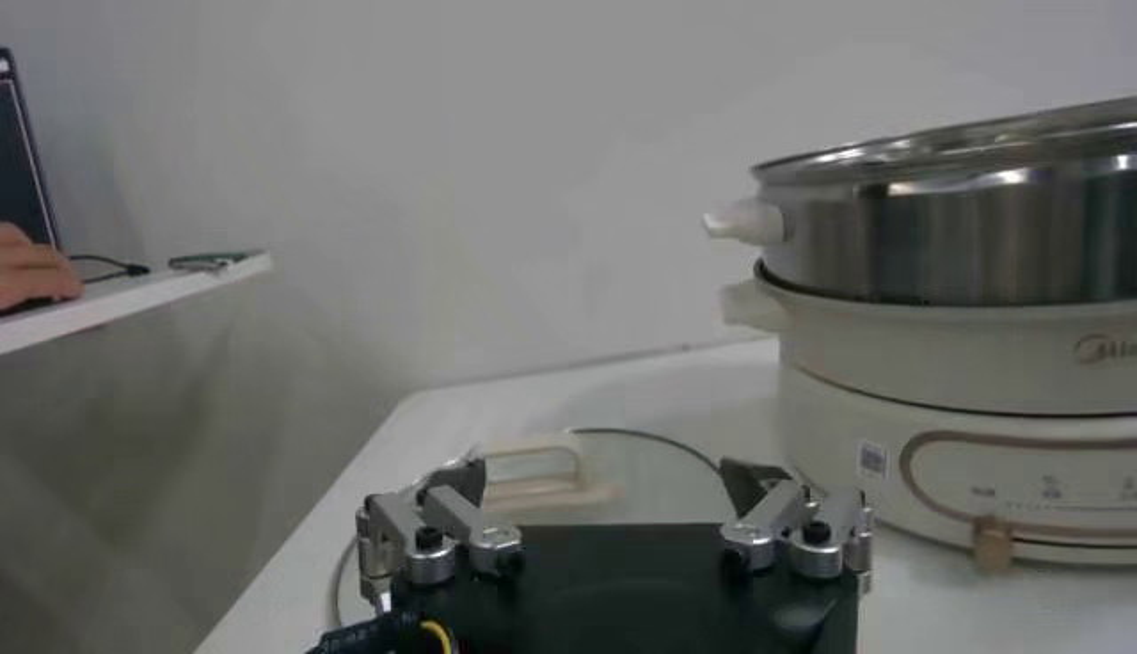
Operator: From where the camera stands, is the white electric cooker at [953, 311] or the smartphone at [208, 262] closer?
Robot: The white electric cooker sits closer.
